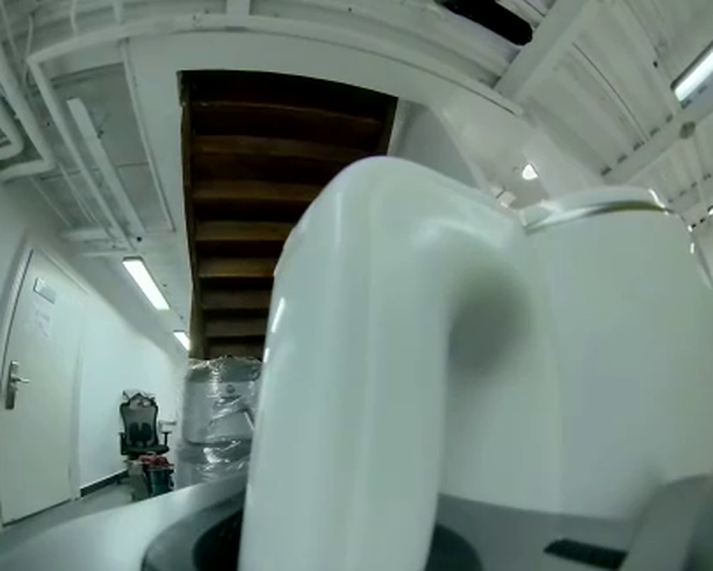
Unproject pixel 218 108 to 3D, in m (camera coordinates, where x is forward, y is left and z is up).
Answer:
(1.315, 0.743, 1.078)

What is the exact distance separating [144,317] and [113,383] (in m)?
1.44

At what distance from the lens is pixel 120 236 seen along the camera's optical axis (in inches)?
69.96

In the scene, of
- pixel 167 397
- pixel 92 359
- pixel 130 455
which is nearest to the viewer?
pixel 92 359

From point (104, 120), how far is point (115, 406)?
321.0 centimetres

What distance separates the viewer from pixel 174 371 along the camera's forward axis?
3.48m

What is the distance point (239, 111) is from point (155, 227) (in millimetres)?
1492

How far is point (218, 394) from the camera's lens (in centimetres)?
112.6

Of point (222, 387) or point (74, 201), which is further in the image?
point (74, 201)

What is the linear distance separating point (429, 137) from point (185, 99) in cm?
142.6

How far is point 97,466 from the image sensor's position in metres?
1.58

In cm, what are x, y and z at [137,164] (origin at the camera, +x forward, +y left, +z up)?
(157.5, 160.4, 102.3)

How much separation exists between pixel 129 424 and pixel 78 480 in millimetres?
1306

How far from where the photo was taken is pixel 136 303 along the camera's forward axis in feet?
10.41

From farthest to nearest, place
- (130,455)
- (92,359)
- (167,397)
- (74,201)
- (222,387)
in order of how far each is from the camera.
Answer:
(167,397)
(130,455)
(92,359)
(74,201)
(222,387)

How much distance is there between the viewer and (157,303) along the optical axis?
2.86 m

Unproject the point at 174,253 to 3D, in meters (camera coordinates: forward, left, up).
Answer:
(2.585, 2.022, 0.431)

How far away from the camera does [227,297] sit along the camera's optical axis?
1948mm

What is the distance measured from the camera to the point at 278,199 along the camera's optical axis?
1.69m

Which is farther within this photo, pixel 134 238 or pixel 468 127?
pixel 134 238

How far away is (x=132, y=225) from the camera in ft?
5.93

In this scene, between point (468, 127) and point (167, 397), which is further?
point (167, 397)

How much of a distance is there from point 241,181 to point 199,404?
1417 mm
